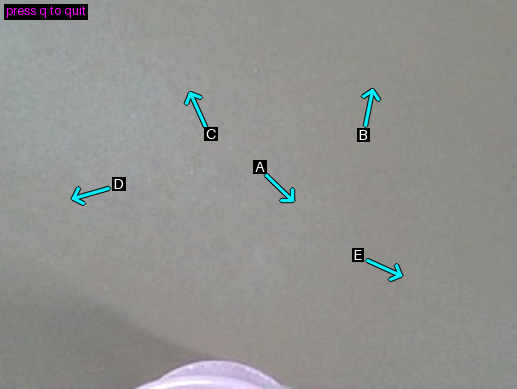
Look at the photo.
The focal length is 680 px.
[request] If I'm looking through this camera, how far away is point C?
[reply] 29.7 cm, roughly.
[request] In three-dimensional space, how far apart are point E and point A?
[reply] I'd say 5.5 cm.
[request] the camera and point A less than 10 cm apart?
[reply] no
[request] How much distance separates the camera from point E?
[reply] It's roughly 28.6 cm from the lens.
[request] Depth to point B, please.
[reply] It's about 29.9 cm away.
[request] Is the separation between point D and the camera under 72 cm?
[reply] yes
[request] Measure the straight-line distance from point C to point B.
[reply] Somewhere around 7.8 cm.
